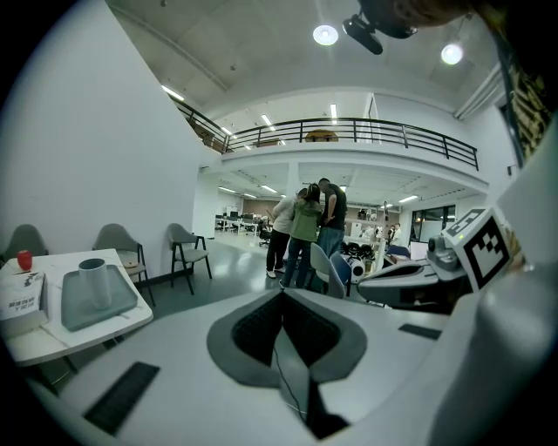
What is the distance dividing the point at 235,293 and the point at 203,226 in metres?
4.07

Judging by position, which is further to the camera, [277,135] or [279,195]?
[279,195]

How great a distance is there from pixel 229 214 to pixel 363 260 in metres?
5.38

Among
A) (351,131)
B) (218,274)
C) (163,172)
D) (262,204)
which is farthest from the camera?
(262,204)

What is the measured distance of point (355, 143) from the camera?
95.43 inches

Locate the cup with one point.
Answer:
(93, 281)

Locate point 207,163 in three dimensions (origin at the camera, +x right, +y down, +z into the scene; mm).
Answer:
(-2310, -1916, 3716)

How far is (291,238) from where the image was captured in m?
1.85

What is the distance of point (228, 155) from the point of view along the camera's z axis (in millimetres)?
3753

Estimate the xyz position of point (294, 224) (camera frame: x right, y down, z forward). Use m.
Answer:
(0.200, 0.021, 1.822)

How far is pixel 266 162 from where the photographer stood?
3.35 m

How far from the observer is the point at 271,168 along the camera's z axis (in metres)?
3.80

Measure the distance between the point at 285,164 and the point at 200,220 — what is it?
146.74 inches

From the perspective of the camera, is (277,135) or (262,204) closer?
(277,135)

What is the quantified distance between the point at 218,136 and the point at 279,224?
424.6cm

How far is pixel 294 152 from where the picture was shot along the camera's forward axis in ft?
9.91

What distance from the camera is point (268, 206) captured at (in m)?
6.19

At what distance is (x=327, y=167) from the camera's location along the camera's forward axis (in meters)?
3.08
